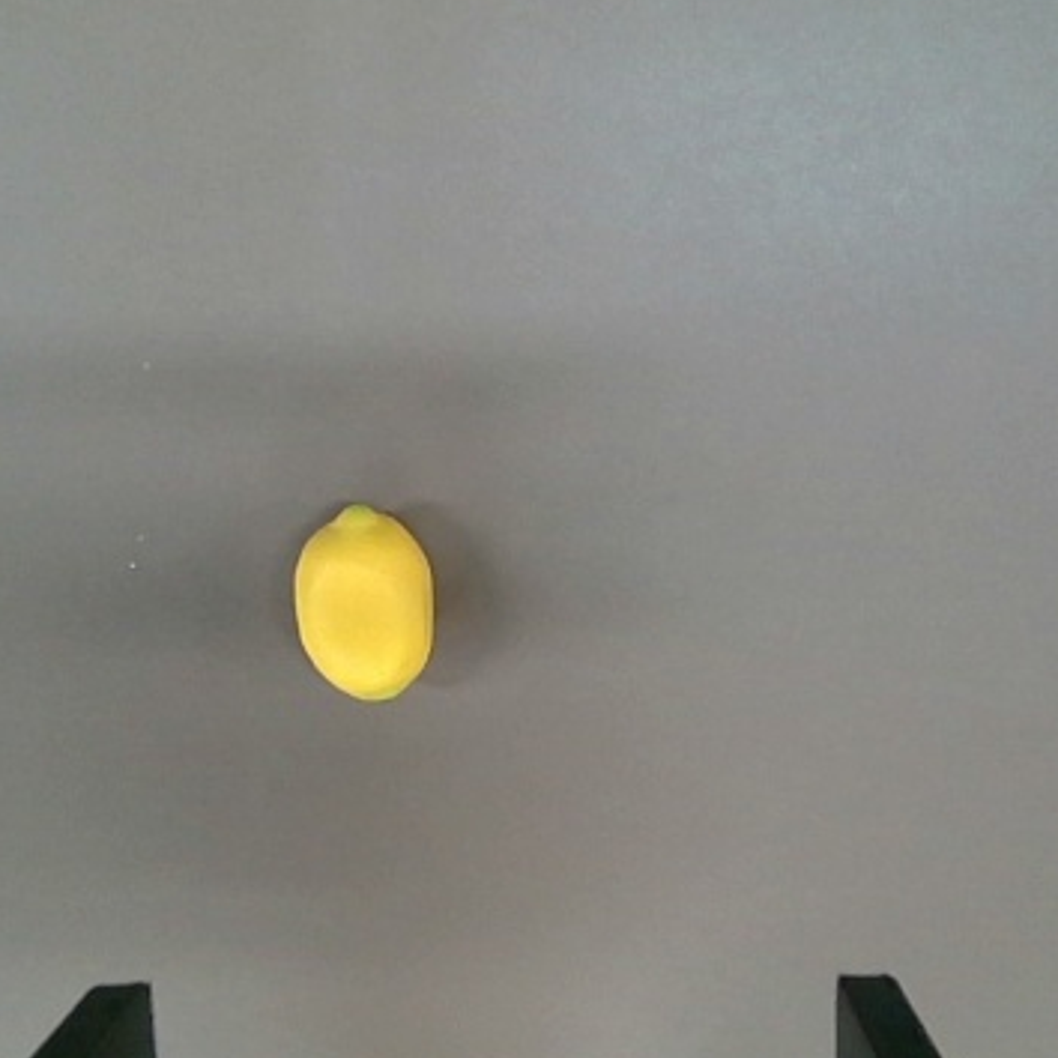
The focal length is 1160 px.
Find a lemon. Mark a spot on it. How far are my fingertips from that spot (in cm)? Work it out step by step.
Where the fingertips would meet: pixel (496, 999), depth ~ 16.4 cm
Lemon: pixel (366, 599), depth ~ 50.6 cm
Forward = object depth - fingertip depth = 50.6 - 16.4 = 34.2 cm
Right of the fingertips ~ -7.9 cm
Down from the fingertips ~ -5.1 cm
Total distance = sqrt(forward**2 + right**2 + down**2) = sqrt(34.2**2 + (-7.9)**2 + (-5.1)**2) = 35.5 cm
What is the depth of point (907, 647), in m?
0.558
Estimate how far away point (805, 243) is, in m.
0.508
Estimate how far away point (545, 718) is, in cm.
57.7
